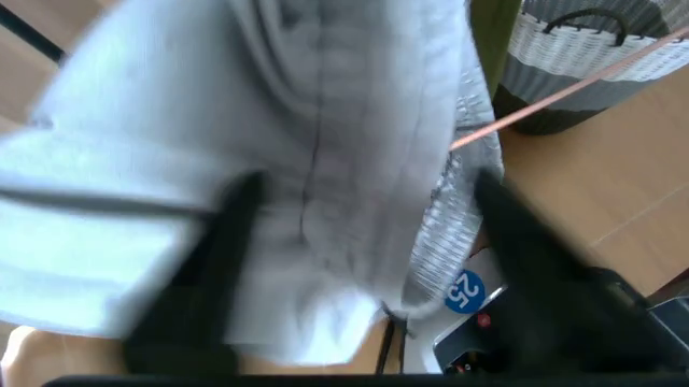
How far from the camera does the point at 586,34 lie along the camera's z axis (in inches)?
28.84

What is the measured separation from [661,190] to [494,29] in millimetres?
826

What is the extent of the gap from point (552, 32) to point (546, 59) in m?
0.083

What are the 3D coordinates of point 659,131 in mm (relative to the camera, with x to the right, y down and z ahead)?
(951, -187, 1050)

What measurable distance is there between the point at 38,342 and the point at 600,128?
210.8cm

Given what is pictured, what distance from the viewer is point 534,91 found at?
942mm

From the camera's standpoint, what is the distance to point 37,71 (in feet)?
2.166

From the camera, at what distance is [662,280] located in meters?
0.935

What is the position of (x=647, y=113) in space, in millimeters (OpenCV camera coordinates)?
(934, -247, 1070)

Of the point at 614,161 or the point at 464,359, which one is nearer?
the point at 464,359

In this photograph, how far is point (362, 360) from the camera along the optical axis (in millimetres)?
1036

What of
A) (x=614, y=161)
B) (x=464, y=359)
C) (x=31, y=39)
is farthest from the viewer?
(x=614, y=161)

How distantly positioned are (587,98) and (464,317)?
0.641m

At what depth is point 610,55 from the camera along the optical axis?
0.752m

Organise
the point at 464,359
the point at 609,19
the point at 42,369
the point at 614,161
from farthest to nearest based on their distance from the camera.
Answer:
the point at 42,369 > the point at 614,161 > the point at 464,359 > the point at 609,19

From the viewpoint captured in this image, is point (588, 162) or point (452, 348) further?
point (588, 162)

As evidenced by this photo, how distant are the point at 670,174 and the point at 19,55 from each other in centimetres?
158.4

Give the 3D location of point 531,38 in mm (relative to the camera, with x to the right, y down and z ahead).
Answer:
(430, -355, 797)

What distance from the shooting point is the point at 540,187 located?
1075mm

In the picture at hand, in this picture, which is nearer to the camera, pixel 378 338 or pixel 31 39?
pixel 31 39

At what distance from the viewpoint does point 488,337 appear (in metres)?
0.861

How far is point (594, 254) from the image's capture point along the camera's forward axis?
0.987 m

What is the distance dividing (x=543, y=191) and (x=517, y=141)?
0.184m
